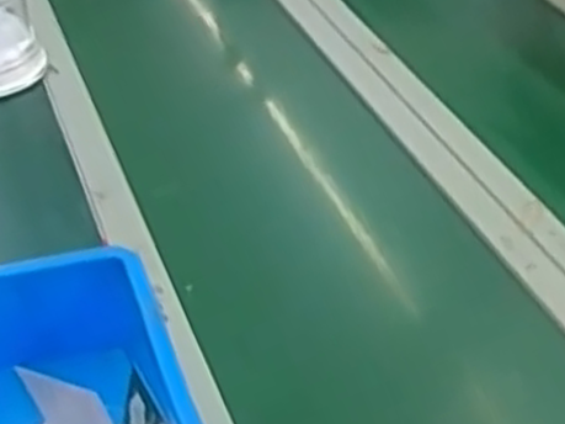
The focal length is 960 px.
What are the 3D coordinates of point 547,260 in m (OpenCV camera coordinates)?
(0.240, 0.045, 0.869)

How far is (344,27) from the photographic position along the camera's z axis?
4.242 feet

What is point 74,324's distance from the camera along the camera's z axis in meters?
0.71

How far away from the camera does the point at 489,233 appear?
895 mm

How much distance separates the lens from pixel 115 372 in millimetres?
736

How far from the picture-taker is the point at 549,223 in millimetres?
916

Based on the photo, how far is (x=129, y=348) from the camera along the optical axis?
2.361 ft

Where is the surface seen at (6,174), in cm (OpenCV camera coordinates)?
(-27.6, -3.7, 96.2)

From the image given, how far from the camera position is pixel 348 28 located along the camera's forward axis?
1282mm

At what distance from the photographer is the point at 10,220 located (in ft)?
3.01

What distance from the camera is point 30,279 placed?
681mm

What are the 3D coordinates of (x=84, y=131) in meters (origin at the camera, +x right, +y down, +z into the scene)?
(-0.203, -0.082, 0.989)
